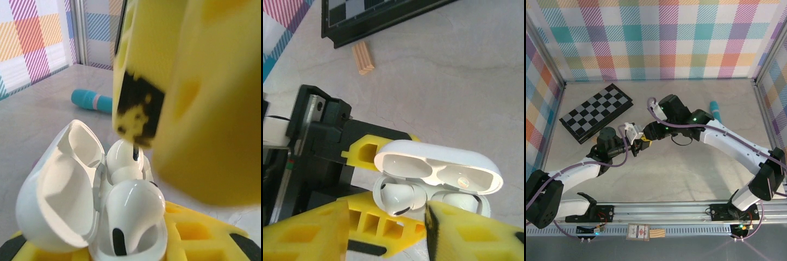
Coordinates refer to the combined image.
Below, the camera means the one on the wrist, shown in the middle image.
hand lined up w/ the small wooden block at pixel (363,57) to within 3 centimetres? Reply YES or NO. NO
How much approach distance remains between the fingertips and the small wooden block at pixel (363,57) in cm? The small wooden block at pixel (363,57): 34.6 centimetres.
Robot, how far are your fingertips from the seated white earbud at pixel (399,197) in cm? Distance is 1.4 centimetres.
